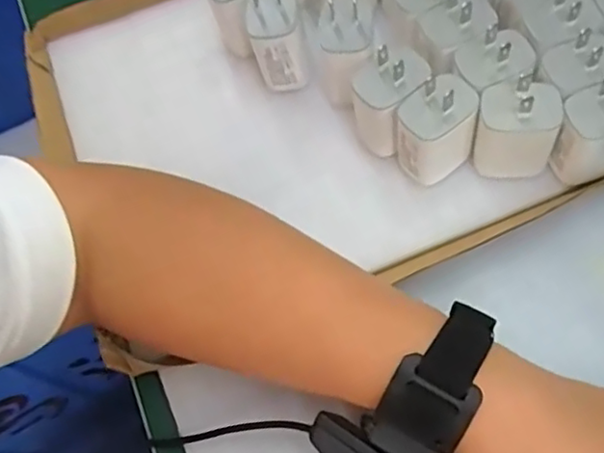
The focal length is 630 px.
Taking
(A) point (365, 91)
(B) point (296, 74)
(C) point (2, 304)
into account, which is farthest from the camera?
(B) point (296, 74)

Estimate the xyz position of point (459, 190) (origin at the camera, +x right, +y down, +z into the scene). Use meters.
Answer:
(0.091, -0.020, 0.349)

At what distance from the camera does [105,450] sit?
819 millimetres

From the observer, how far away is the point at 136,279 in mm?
287

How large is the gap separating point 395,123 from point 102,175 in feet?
0.481

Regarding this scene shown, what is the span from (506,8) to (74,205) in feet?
0.813

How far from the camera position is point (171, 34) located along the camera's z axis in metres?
0.434

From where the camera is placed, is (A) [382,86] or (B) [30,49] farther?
(B) [30,49]

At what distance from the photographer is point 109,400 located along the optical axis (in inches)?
28.65

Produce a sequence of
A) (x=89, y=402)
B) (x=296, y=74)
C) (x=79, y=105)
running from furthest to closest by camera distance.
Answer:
(x=89, y=402), (x=79, y=105), (x=296, y=74)

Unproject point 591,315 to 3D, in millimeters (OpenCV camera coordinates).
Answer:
(158, 48, 323)

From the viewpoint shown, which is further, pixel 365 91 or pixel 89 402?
pixel 89 402

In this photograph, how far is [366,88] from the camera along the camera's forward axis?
0.328 m

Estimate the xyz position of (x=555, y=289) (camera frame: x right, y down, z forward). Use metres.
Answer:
(0.140, 0.035, 0.330)

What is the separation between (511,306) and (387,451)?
0.117 metres

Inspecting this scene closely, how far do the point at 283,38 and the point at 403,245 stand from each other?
13.2 centimetres

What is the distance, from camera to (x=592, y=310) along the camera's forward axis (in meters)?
0.323

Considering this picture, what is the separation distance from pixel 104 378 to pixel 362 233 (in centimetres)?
43.7

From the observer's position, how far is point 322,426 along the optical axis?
0.282 metres

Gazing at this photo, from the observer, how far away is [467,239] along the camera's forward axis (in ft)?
1.110

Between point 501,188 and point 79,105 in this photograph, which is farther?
point 79,105

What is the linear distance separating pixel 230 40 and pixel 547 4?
196 millimetres

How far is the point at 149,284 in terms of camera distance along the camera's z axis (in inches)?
11.23
